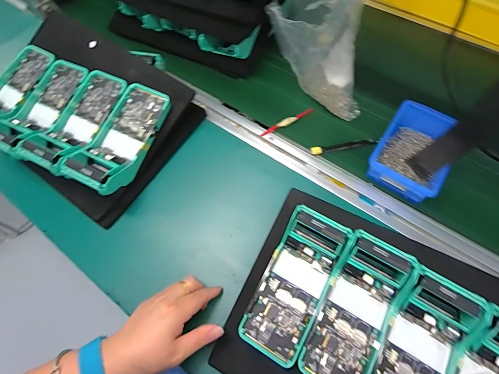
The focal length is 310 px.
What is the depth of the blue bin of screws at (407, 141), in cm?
47.9
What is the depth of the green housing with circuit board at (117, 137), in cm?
47.4
